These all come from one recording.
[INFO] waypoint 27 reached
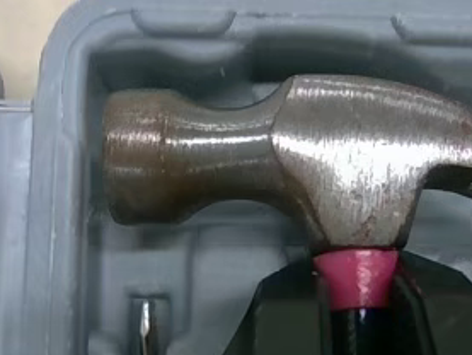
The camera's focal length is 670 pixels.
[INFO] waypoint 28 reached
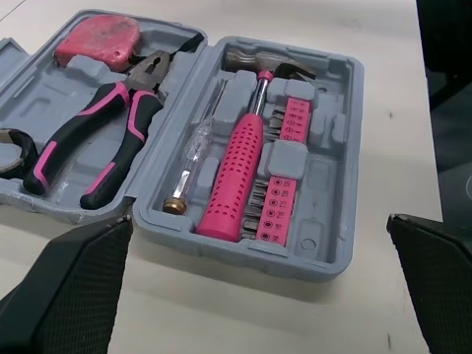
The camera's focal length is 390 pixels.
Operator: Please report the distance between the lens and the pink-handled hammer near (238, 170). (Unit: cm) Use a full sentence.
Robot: The pink-handled hammer near (238, 170) is at a depth of 23.4 cm.
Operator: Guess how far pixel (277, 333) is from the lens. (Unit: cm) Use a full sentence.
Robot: Pixel (277, 333) is at a depth of 18.8 cm.
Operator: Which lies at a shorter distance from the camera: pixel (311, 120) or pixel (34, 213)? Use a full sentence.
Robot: Between pixel (311, 120) and pixel (34, 213), the one closer to the camera is pixel (34, 213).
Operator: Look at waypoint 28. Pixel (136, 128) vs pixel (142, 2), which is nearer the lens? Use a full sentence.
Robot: Between pixel (142, 2) and pixel (136, 128), the nearer to the camera turns out to be pixel (136, 128).
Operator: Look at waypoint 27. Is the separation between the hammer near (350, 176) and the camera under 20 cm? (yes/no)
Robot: yes
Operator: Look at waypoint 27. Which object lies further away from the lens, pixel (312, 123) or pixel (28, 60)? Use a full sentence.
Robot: Of pixel (312, 123) and pixel (28, 60), the one farther from the camera is pixel (28, 60).
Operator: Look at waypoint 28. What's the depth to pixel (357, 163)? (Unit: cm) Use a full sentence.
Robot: Pixel (357, 163) sits 24.3 cm from the camera.
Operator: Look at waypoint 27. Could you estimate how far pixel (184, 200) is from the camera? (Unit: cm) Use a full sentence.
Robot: The distance between the lens and pixel (184, 200) is 9.9 cm.
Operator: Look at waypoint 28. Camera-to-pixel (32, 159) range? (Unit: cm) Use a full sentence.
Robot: The estimated depth of pixel (32, 159) from the camera is 24.0 cm.
